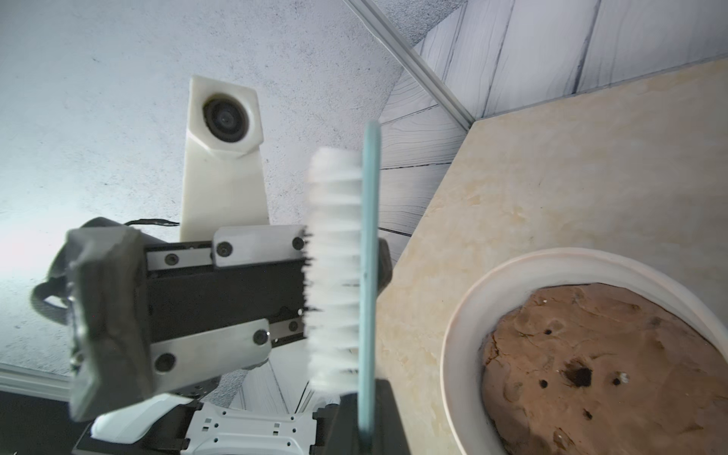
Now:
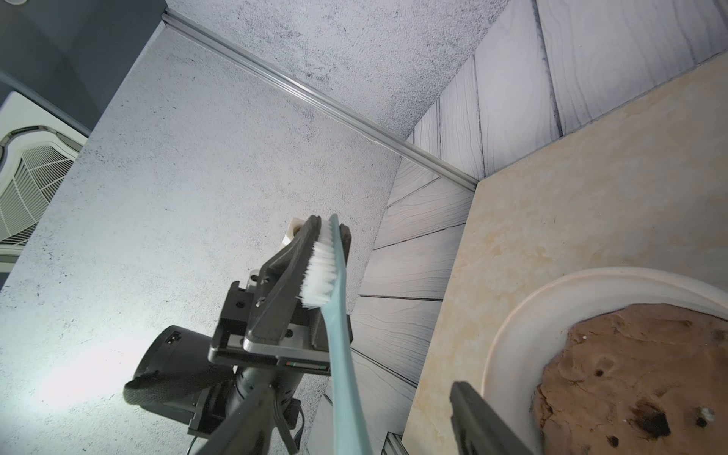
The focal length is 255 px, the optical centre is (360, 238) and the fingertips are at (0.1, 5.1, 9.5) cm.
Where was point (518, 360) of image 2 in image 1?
[483, 310]
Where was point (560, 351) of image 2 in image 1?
[518, 306]
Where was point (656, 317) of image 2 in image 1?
[612, 297]
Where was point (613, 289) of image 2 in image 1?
[586, 268]
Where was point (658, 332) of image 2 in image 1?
[608, 310]
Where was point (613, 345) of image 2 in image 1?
[568, 313]
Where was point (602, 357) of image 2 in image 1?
[555, 320]
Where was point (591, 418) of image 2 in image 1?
[531, 364]
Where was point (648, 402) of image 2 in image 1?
[580, 360]
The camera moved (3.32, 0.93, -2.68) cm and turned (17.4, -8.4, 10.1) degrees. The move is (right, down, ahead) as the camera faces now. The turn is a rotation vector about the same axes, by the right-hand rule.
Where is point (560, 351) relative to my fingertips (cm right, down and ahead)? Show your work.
Same point in image 1: (518, 306)
Lens distortion: small
Without the rotation = (518, 306) rotated by (-17.4, 8.4, -10.1) degrees = (623, 372)
Shift in x = 623 - 560 = 63 px
Pixels from centre = 623 - 360 = 263 px
Depth = (focal length * move right - pixels from centre * move ahead) / shift = (255 * 3.32 - 263 * (-2.68)) / 63 = (846.6 - (-704.84)) / 63 = 1551.44 / 63 = 24.6 cm
Right of the camera ~ 19.3 cm
Down from the camera ~ 10.2 cm
Offset = (right, down, depth) - fingertips = (19.3, 10.2, 24.6) - (0.1, 5.1, 9.5) = (19.2, 5.1, 15.1) cm
Between the fingers? no
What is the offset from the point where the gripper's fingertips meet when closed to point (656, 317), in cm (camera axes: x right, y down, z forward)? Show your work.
Same point in image 1: (612, 297)
Lens distortion: small
Without the rotation = (612, 297) rotated by (-17.4, 8.4, -10.1) degrees = (753, 342)
Shift in x = 753 - 656 = 97 px
Pixels from centre = 753 - 360 = 393 px
Depth = (focal length * move right - pixels from centre * move ahead) / shift = (255 * 3.32 - 393 * (-2.68)) / 97 = (846.6 - (-1053.24)) / 97 = 1899.84 / 97 = 19.6 cm
Right of the camera ~ 22.8 cm
Down from the camera ~ 5.6 cm
Offset = (right, down, depth) - fingertips = (22.8, 5.6, 19.6) - (0.1, 5.1, 9.5) = (22.7, 0.5, 10.1) cm
Between the fingers? no
